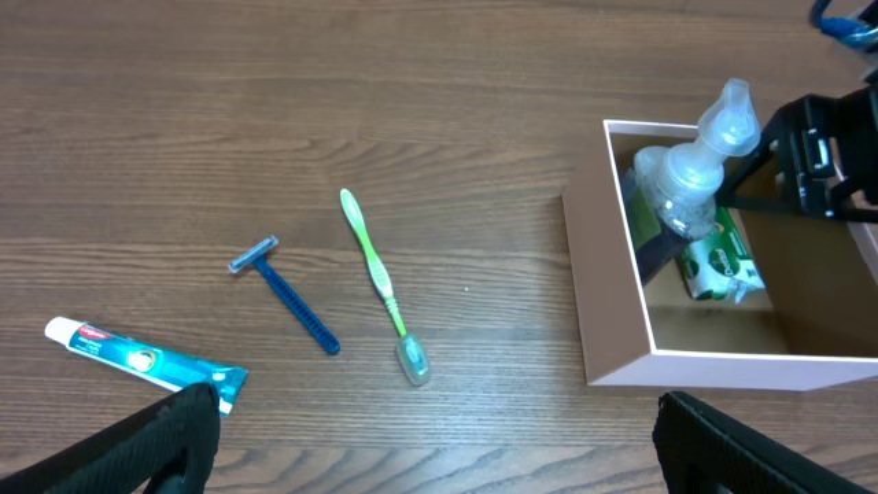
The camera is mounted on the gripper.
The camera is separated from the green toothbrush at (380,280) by 36.8 centimeters.
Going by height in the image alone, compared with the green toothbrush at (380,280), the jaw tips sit lower.
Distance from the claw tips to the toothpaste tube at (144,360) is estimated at 30.8 centimeters.
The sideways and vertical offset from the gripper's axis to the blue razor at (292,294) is 11.9 centimeters to the left and 11.9 centimeters down.
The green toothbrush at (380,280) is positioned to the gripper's left.
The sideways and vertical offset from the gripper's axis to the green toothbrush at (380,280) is 5.0 centimeters to the left and 11.4 centimeters down.
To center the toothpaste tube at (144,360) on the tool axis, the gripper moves 21.1 centimeters to the left and 13.8 centimeters down.
